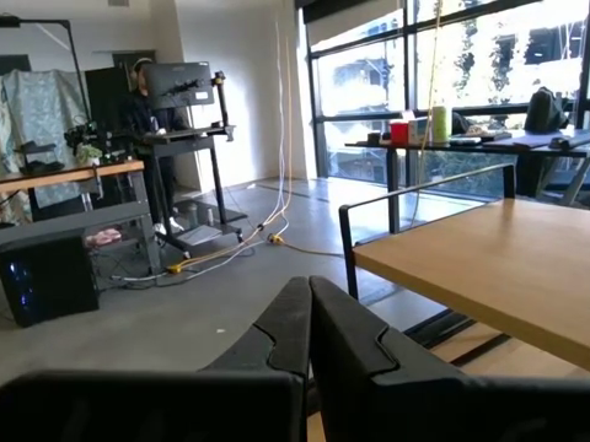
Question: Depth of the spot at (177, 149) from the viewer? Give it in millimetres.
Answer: 2821 mm.

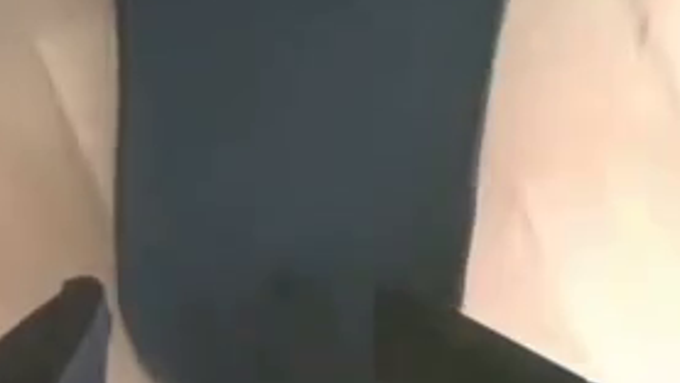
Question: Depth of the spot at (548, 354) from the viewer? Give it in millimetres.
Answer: 211 mm.

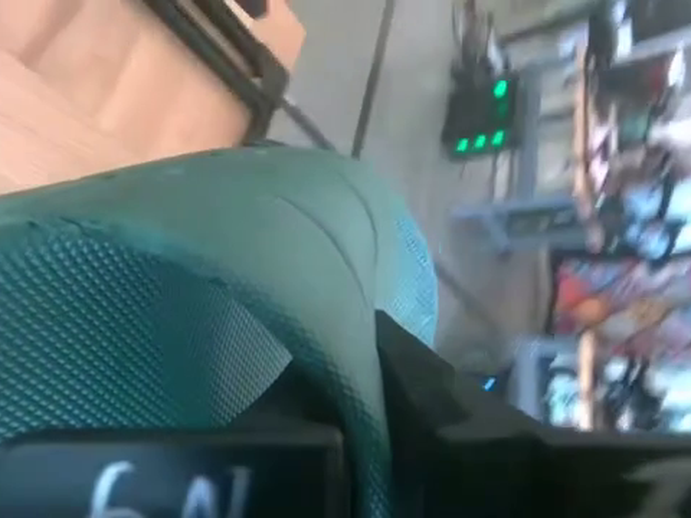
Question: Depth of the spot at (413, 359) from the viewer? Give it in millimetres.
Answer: 80 mm.

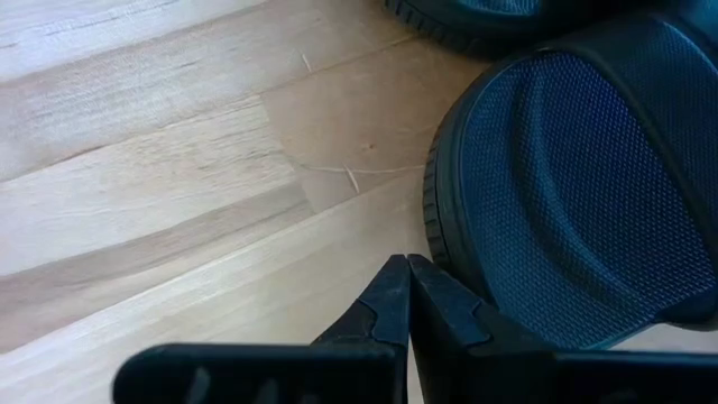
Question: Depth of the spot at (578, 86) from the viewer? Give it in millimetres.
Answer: 121 mm.

